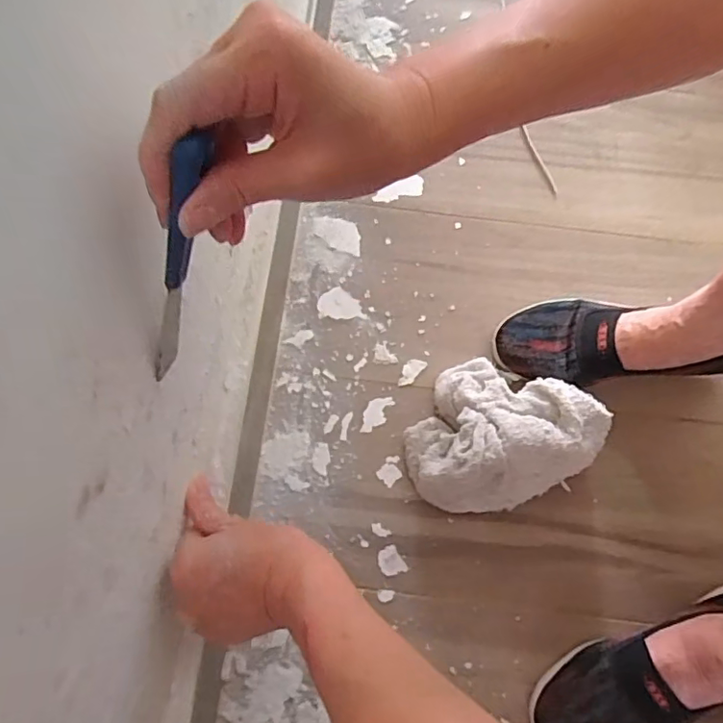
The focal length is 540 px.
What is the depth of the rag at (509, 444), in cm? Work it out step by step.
Edge pixels: (403, 434), (607, 434)
Actual size across the line of sight ≈ 19.1 cm
Apparent size = 607 − 403 = 204 px
Depth = focal length × actual size / apparent size = 540 × 19.1 / 204 = 50.6 cm
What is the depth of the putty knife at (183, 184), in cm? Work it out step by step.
Edge pixels: (197, 129), (156, 380)
Actual size across the line of sight ≈ 12.3 cm
Apparent size = √((197 − 156)² + (380 − 129)²) = 254 px
Depth = focal length × actual size / apparent size = 540 × 12.3 / 254 = 26.1 cm
